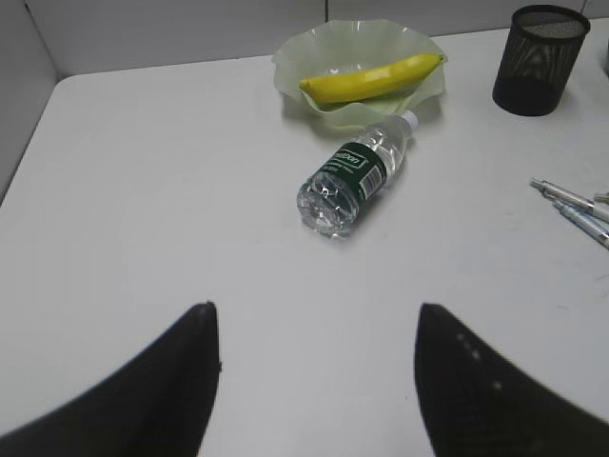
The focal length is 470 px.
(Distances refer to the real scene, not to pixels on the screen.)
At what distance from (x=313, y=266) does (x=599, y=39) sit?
586 mm

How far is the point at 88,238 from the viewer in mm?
477

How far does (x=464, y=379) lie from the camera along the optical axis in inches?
3.37

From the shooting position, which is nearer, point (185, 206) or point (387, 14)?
point (185, 206)

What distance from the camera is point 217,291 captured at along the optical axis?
1.397ft

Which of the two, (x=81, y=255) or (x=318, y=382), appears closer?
(x=318, y=382)

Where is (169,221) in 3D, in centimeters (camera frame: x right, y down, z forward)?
(-14.1, 1.2, 48.8)

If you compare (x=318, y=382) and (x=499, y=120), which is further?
(x=499, y=120)

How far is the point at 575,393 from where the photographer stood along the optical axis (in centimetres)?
34.9

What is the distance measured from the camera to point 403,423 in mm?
341

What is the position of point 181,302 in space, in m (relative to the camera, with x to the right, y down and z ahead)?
(-0.111, 0.083, 0.420)

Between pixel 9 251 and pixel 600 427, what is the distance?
1.726 ft

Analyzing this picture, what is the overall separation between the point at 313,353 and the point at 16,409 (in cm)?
23.3

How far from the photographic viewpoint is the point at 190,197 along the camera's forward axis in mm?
510

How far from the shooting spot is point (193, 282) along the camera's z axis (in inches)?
17.07

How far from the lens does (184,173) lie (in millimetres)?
537

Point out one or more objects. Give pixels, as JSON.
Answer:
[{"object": "water bottle", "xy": [357, 176]}]

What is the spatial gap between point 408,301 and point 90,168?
1.281 feet
